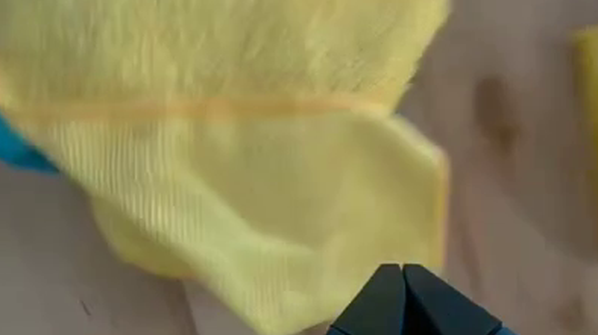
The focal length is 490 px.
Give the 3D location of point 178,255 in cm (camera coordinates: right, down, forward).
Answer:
(-4.1, 3.1, 17.5)

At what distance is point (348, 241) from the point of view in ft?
0.574

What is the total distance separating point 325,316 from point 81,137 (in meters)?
0.103

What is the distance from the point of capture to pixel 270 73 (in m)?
0.167

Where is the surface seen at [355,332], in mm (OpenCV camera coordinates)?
(8, 24, 71)

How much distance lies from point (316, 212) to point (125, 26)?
85 mm

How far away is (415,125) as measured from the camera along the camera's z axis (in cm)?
21.8

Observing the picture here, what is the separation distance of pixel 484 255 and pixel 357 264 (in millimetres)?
76

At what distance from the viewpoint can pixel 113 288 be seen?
227mm

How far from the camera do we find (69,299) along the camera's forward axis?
228 mm

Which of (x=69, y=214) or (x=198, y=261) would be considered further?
(x=69, y=214)

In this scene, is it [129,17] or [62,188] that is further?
[62,188]

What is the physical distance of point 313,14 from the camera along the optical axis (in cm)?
16.8

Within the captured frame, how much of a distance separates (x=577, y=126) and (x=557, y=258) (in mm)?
62

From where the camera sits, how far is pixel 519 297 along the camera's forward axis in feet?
0.715

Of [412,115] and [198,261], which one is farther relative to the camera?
[412,115]

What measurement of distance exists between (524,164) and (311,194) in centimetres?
10.8

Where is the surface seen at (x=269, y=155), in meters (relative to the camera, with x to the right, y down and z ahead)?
(-0.009, -0.004, 0.169)

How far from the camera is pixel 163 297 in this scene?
226mm

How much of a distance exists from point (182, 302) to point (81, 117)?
97mm

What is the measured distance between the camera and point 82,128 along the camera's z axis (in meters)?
0.169
